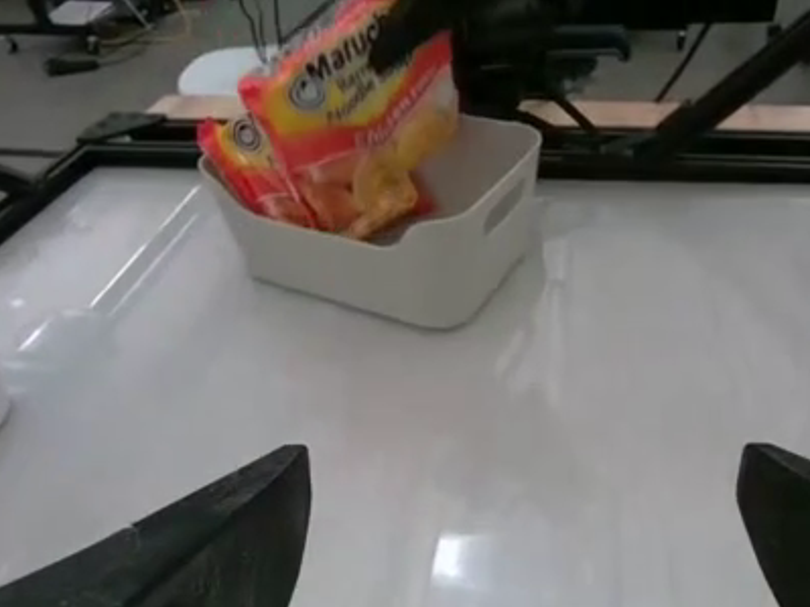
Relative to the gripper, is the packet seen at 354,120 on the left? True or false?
True
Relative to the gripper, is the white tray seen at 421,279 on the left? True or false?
True
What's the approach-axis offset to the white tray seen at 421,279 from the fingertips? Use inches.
10.9 in from the fingertips.
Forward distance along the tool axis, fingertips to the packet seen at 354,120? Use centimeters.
The packet seen at 354,120 is 29.9 cm ahead.
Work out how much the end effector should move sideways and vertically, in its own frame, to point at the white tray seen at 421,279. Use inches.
You'd move 1.5 in to the left and 1.0 in down.
